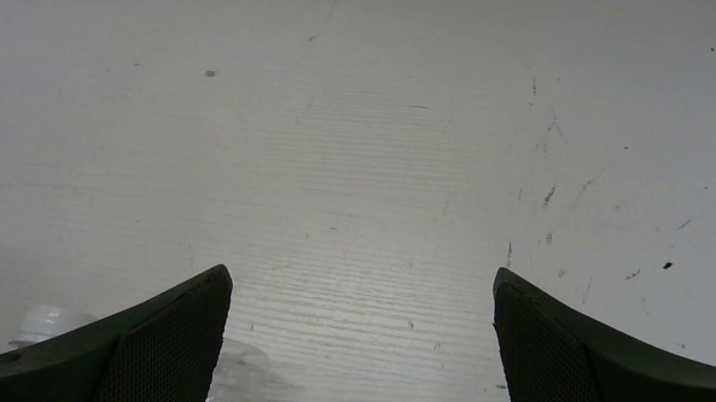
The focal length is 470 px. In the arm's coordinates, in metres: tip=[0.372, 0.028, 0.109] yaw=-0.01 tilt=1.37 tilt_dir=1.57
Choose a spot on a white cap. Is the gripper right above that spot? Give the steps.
White cap: at (45, 321)
Where the gripper would land: (374, 350)
Error right in the image: about -0.173 m
Error up in the image: about 0.013 m
Image right, in the arm's axes = (cos(yaw), sin(yaw)) = (cos(-0.01), sin(-0.01)) = (1.000, -0.010)
Image up, in the arm's axes = (-sin(yaw), cos(yaw)) = (0.010, 1.000)
Move = error right * image right + error up * image up = -0.173 * (1.000, -0.010) + 0.013 * (0.010, 1.000) = (-0.173, 0.015) m
New position = tip + move = (0.372, 0.028) + (-0.173, 0.015) = (0.199, 0.043) m
Length of the move = sqrt((-0.173)^2 + 0.015^2) = 0.174 m
Lined up (within 0.02 m)? 0.174 >= 0.02, so no
